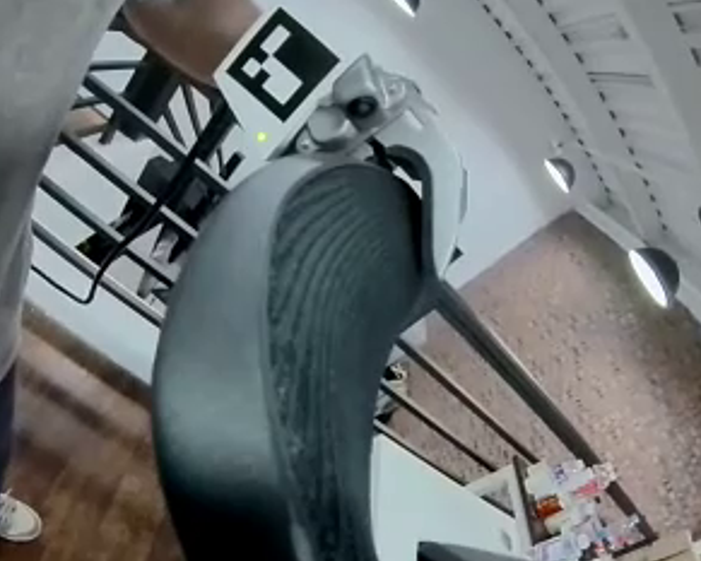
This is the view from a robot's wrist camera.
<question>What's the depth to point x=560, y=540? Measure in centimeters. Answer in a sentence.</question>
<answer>In this image, the depth of point x=560, y=540 is roughly 62.4 centimeters.</answer>
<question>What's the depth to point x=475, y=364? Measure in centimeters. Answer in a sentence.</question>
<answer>In this image, the depth of point x=475, y=364 is roughly 494.0 centimeters.</answer>
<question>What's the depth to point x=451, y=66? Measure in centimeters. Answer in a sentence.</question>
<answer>In this image, the depth of point x=451, y=66 is roughly 475.5 centimeters.</answer>
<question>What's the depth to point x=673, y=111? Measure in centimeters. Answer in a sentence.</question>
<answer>In this image, the depth of point x=673, y=111 is roughly 189.8 centimeters.</answer>
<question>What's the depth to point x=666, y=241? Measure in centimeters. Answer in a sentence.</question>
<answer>In this image, the depth of point x=666, y=241 is roughly 369.8 centimeters.</answer>
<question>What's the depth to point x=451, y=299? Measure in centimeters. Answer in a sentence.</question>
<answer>In this image, the depth of point x=451, y=299 is roughly 99.9 centimeters.</answer>
